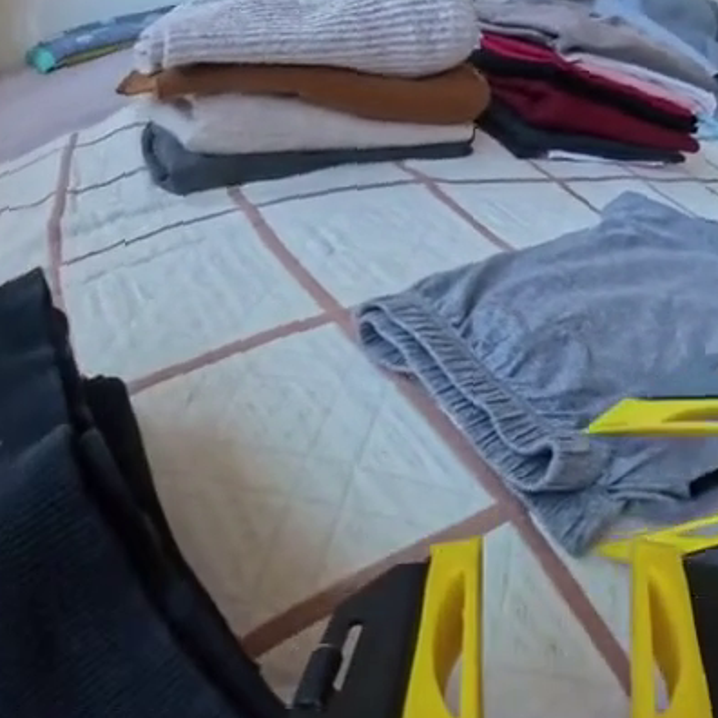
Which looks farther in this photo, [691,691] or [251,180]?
[251,180]

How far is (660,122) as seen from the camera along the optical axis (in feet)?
2.49

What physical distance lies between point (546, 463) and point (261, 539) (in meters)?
0.17

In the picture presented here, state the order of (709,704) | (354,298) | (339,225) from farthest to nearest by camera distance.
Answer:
(339,225) → (354,298) → (709,704)

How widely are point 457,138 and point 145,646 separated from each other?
0.70 meters

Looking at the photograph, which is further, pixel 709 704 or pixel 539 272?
pixel 539 272

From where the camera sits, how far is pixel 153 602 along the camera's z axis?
0.434 ft

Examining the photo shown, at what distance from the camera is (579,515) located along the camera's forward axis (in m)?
0.26

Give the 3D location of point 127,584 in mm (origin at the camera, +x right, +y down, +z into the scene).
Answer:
(-68, 55, 130)

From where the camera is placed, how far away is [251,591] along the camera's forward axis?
24.8cm

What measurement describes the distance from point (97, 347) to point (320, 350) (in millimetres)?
187

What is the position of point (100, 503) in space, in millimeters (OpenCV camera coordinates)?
(-79, 35, 145)

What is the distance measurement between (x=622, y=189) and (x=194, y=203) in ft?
1.92

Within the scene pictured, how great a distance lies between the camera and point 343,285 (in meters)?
0.46

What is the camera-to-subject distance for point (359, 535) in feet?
0.89

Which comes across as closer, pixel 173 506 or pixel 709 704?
pixel 709 704

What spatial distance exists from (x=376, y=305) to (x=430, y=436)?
102mm

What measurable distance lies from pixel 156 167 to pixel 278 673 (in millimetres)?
594

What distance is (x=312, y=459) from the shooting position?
0.31 metres

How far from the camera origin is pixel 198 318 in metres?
0.43

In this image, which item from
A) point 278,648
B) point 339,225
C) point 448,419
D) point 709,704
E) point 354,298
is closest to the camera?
point 709,704

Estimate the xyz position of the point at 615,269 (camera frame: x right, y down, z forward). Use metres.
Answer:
(0.248, -0.105, 0.484)

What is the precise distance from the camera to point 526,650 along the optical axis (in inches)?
8.71
